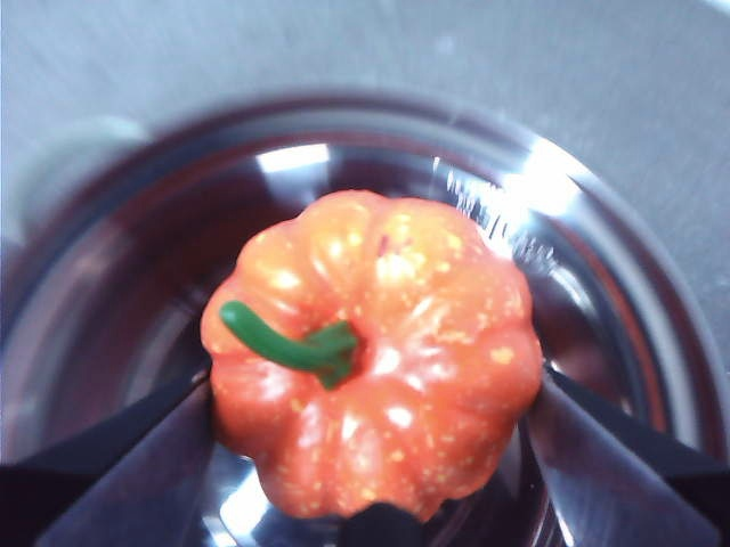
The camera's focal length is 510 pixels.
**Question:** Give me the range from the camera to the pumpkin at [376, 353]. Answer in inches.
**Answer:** 4.0in

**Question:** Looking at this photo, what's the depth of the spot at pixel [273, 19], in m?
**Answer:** 0.415m

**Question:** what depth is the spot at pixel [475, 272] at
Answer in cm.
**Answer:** 10.4cm

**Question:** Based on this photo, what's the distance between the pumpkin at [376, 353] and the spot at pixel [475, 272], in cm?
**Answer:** 2.6cm

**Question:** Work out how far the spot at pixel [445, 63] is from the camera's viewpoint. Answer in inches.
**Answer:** 15.6in

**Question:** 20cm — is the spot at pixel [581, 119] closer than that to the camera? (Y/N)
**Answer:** N

